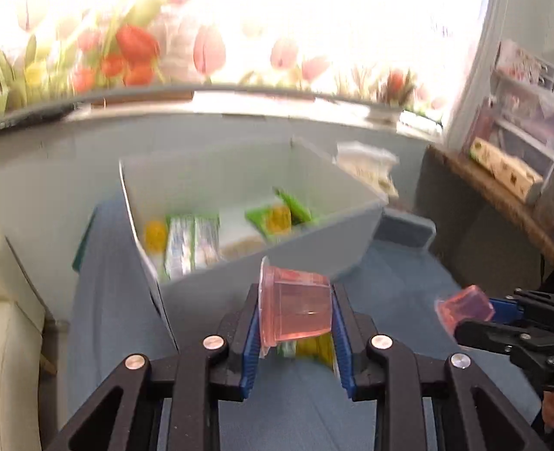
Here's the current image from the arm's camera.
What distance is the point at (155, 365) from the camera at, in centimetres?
7.0
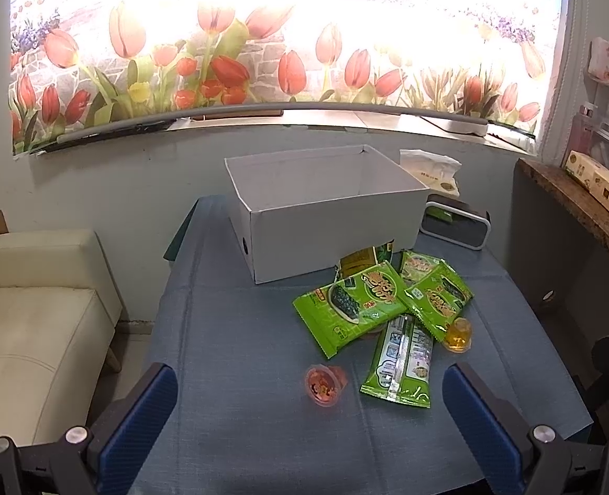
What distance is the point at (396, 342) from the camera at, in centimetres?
36.6
